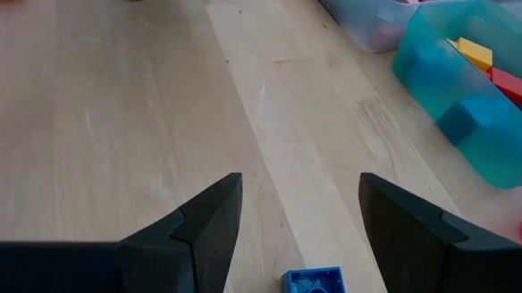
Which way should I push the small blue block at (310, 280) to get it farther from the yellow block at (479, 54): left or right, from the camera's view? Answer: left
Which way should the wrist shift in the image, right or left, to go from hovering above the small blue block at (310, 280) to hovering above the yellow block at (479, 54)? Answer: right
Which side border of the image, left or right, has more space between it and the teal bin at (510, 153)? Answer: left
